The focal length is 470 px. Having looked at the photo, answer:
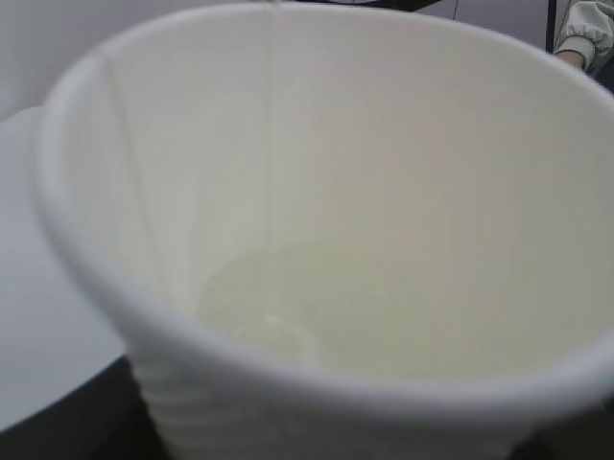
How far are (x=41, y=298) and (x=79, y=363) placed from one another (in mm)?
74

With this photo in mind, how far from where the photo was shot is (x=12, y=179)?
47.6 cm

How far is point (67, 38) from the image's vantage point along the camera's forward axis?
1.932 ft

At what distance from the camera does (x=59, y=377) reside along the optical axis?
294 mm

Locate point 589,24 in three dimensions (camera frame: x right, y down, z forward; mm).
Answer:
(565, -380, 951)

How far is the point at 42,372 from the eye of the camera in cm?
29.6

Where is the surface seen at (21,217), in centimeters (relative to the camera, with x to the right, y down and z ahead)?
(-25.5, 0.2, 42.6)

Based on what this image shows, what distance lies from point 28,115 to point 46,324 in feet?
1.24

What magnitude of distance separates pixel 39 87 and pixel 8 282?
0.34 m

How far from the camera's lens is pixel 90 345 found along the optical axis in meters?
0.32

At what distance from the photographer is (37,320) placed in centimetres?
32.9

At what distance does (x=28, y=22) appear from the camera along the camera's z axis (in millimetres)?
556

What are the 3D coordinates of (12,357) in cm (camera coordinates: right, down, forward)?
(-18.8, 9.2, 30.5)

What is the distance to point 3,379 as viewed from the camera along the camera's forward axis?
0.29m

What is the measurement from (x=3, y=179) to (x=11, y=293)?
178 mm

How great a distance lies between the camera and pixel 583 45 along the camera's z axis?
0.95 meters

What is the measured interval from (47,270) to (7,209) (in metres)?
0.11
